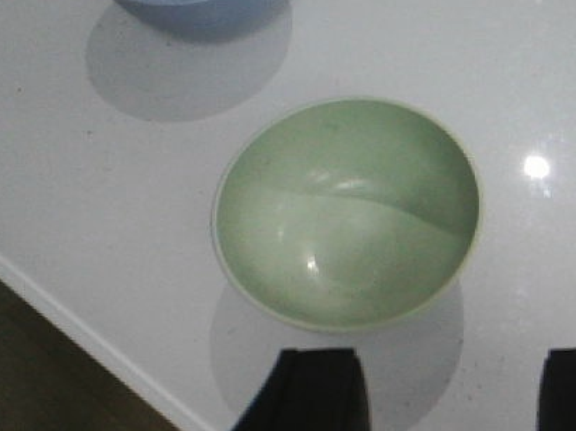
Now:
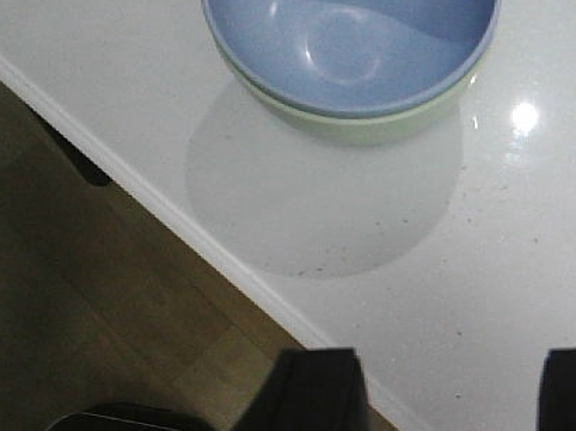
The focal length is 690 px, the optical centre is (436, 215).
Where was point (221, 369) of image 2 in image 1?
out of view
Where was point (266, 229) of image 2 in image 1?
out of view
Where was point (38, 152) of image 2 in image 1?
hidden
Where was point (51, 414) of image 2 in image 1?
out of view
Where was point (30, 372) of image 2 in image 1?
out of view
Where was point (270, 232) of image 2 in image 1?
out of view
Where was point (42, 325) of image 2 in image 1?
out of view
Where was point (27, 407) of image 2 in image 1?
out of view
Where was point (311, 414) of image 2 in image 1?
on the gripper
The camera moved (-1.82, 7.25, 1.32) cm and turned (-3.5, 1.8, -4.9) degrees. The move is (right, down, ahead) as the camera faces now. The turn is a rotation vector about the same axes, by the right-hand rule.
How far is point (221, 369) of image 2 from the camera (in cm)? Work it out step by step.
Same point in image 1: out of view, so can't triangulate
Depth by eye ≈ 106.2 cm
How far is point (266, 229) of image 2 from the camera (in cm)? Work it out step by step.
Same point in image 1: out of view, so can't triangulate
Depth by eye ≈ 34.0 cm
